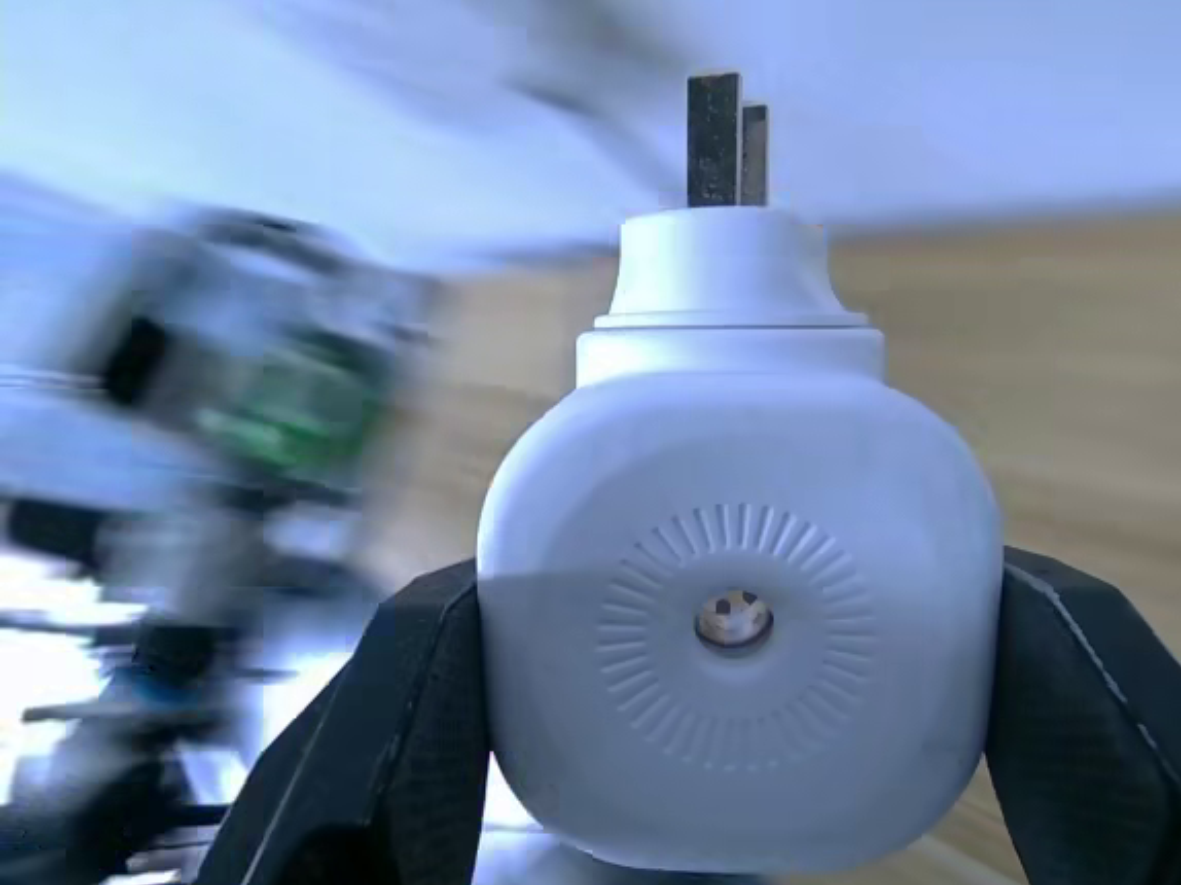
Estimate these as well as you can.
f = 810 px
Give me the width of the heater, please. Measure in cm. Answer in a sentence.
I'd estimate 5.1 centimeters.
Along whichever side is longest, how long is the heater (cm)? Tell me briefly.
About 9.0 centimeters, I think.
what depth is the heater at
Measure in cm. Tell me briefly.
Depth: 9.0 centimeters.
